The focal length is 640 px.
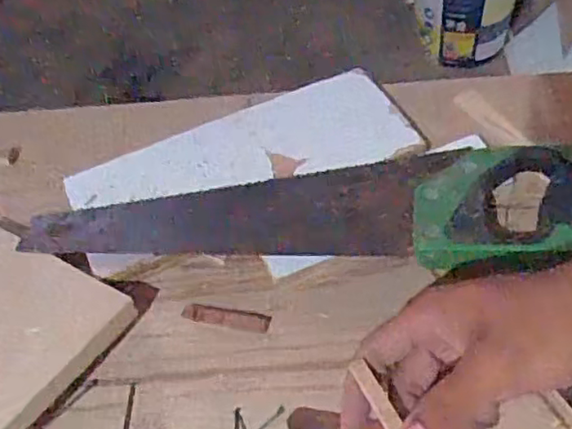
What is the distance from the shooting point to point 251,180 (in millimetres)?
525

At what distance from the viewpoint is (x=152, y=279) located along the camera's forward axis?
1.616 ft

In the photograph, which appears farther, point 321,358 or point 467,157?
point 467,157

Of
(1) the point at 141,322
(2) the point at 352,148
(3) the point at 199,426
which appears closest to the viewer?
(3) the point at 199,426

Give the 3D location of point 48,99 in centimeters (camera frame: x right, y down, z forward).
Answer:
(-23.2, -11.2, 63.7)

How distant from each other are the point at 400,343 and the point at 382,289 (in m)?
0.124

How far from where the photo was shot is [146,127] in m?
0.628

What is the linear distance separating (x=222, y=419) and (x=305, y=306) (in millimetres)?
99

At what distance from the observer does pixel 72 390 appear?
0.448 meters

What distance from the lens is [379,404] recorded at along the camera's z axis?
0.331m

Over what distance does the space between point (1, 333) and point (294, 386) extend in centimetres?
20.7

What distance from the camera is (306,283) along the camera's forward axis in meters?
0.479

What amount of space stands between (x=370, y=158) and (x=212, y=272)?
0.516 ft

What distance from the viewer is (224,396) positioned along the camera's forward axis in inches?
17.10

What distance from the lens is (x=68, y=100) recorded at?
635 mm

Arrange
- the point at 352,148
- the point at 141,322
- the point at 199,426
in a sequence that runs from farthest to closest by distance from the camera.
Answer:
the point at 352,148, the point at 141,322, the point at 199,426

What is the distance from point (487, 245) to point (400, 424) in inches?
6.10

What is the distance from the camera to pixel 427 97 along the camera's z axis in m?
0.577

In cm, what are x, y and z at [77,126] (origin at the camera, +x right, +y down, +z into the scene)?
(-19.9, -8.5, 62.3)

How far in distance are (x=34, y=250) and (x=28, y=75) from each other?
20.0cm

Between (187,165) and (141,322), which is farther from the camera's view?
(187,165)

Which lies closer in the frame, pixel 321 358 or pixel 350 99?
pixel 321 358

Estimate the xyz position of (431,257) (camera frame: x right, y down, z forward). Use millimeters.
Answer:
(99, 29, 430)
